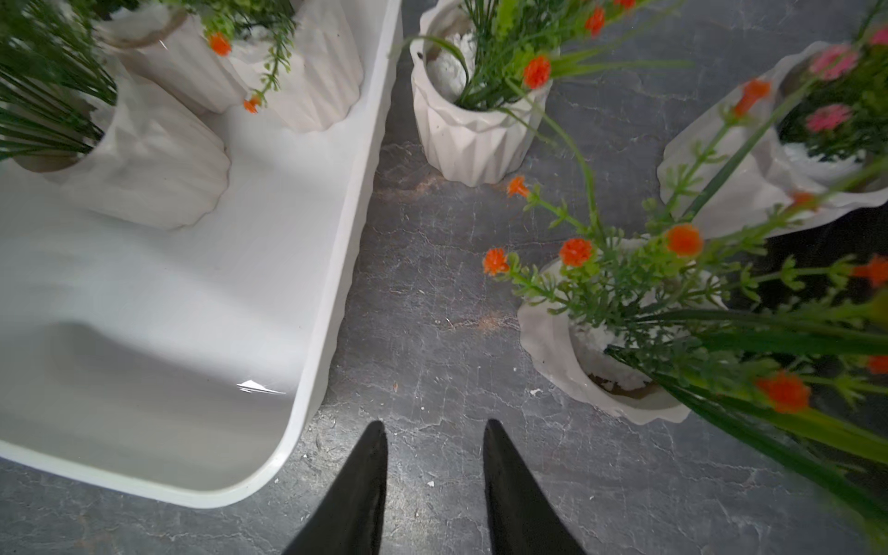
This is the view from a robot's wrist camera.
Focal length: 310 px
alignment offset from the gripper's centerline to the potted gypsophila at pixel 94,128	left 20.5 centimetres, up 7.6 centimetres
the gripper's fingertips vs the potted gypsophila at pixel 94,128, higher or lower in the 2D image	lower
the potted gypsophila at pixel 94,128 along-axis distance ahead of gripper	13.5 centimetres
